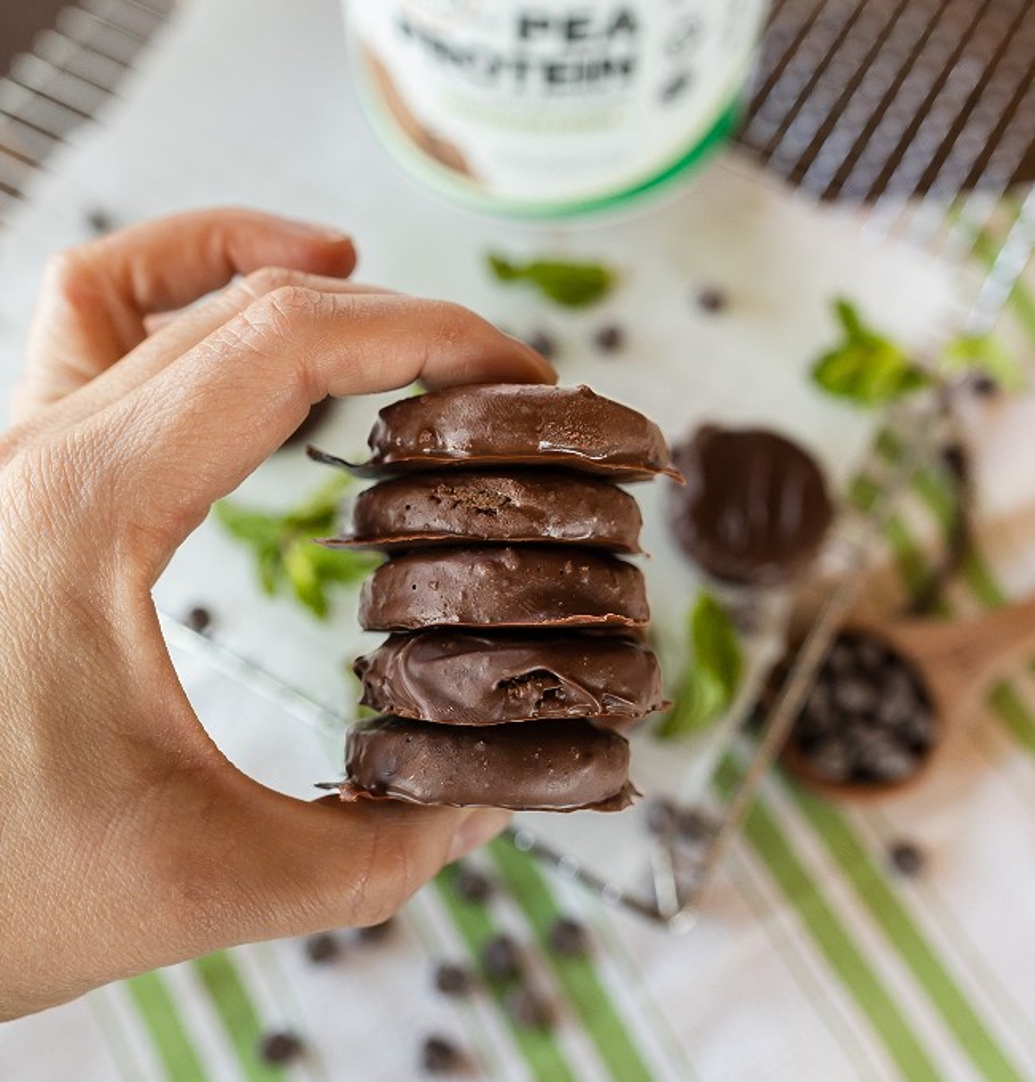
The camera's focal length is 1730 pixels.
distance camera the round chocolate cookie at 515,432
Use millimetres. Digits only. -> 284
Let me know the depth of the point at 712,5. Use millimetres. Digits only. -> 402
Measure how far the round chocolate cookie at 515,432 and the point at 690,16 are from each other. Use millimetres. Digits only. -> 162
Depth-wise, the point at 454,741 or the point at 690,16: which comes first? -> point at 454,741
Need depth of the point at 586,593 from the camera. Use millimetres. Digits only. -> 284
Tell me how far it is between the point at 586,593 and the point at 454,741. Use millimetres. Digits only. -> 32
